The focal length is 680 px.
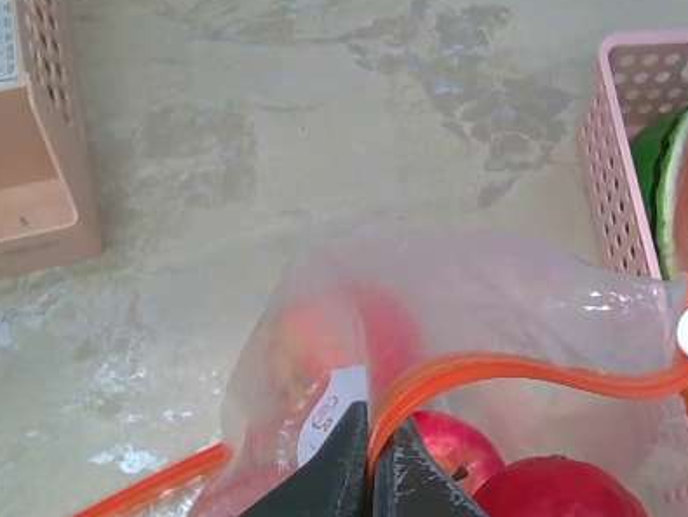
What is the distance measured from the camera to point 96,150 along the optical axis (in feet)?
1.54

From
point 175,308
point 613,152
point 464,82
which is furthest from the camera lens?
point 464,82

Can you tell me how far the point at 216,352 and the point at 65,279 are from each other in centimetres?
10.6

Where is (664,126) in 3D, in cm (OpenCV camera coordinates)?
(19.8, -8.2, 40.5)

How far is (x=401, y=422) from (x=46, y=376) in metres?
0.33

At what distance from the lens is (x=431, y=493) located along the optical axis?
0.309 feet

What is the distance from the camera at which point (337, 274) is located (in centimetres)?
41.5

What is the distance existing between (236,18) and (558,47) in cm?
23.7

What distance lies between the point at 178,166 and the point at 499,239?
215 mm

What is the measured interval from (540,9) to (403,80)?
127 millimetres

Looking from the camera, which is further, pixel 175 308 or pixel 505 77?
pixel 505 77

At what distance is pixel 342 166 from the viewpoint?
46.0 cm

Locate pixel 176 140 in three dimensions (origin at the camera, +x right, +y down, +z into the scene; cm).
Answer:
(-11.0, -7.8, 47.1)

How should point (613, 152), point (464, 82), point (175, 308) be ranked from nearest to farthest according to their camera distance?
point (613, 152)
point (175, 308)
point (464, 82)

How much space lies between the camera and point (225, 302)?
0.42m

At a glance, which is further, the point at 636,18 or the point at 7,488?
the point at 636,18

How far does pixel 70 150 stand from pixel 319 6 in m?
0.21

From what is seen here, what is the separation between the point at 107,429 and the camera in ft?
1.29

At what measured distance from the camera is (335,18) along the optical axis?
0.51 metres

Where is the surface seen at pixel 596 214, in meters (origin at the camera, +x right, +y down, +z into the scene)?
(0.163, -0.028, 0.426)

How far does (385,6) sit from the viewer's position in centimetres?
51.5

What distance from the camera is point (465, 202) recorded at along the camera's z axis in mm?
447

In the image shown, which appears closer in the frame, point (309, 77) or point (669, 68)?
point (669, 68)
